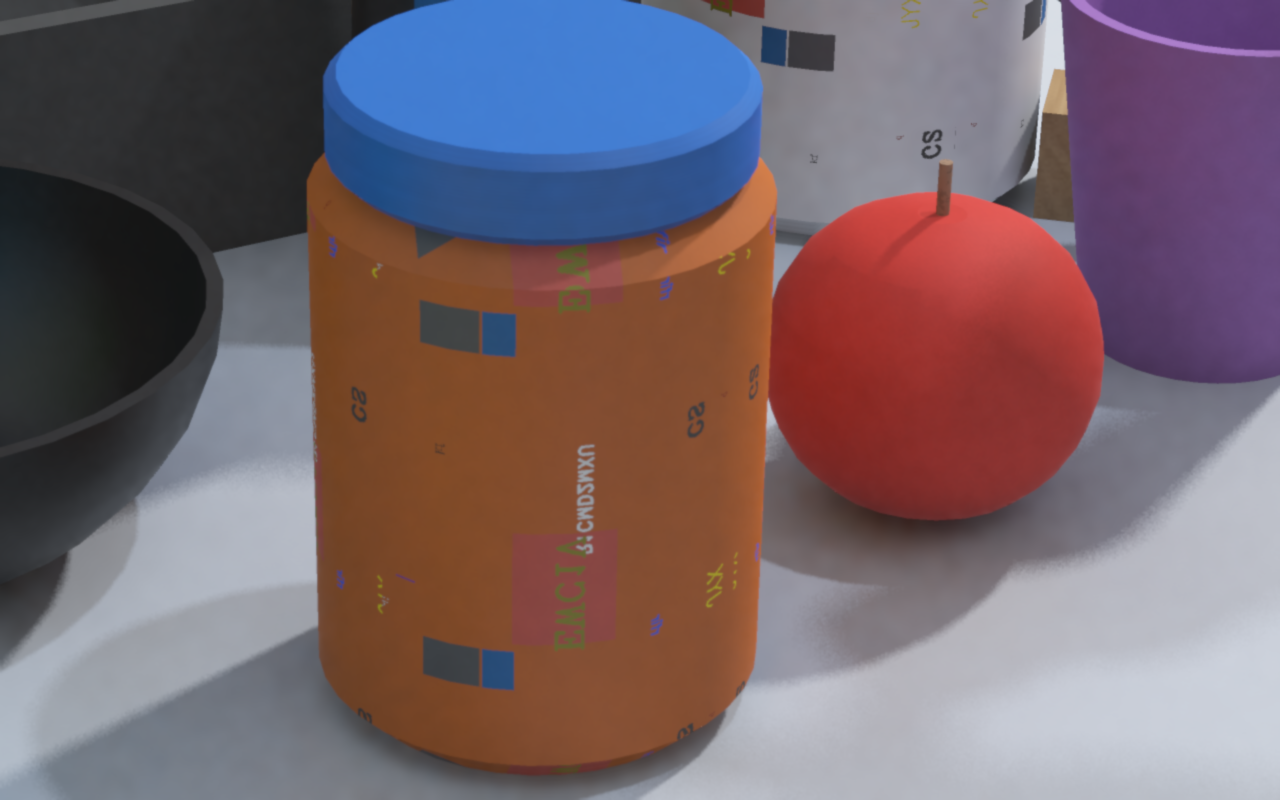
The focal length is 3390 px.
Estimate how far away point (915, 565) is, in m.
0.616
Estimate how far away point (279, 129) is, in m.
0.719
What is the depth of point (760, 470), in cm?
55.3
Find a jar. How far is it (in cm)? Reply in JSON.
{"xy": [539, 379], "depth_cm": 51.3}
